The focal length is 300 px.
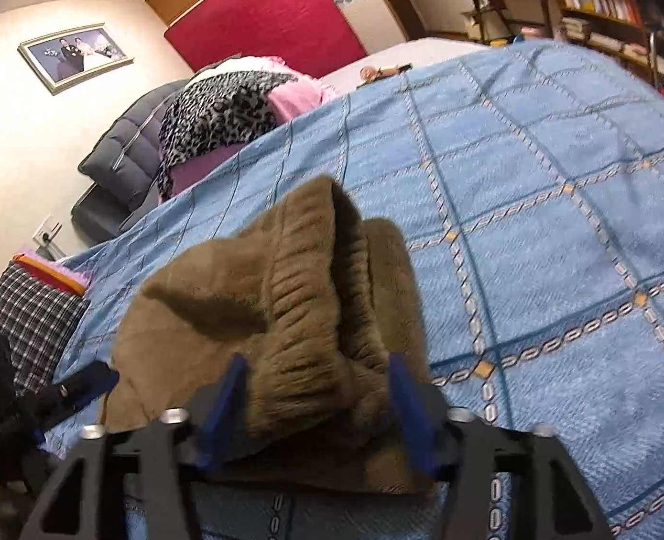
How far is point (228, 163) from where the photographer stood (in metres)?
0.615

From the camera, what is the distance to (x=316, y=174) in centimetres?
46.8

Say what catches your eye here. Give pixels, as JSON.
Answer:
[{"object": "framed photograph", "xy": [75, 54]}, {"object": "red panel", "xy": [266, 16]}, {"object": "plaid cushion", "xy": [32, 316]}]

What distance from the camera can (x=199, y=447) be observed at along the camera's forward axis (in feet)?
0.200

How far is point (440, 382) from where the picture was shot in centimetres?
17.2

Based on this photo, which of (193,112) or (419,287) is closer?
(419,287)

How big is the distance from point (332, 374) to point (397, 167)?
319 millimetres

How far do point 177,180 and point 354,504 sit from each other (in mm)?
1206

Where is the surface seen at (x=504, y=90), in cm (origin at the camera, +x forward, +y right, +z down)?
(36.0, 29.1, -30.1)

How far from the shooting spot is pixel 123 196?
122.6cm

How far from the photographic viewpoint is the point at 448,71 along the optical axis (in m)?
0.458

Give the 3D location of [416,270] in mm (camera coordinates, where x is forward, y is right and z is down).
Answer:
(248, 73, 0)

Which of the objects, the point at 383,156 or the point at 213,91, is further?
the point at 213,91

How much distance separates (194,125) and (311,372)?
116.9 cm

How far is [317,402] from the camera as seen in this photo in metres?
0.118

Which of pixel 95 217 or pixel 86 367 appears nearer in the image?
pixel 86 367

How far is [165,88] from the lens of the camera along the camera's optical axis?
69.29 inches

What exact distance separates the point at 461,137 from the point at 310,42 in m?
3.236
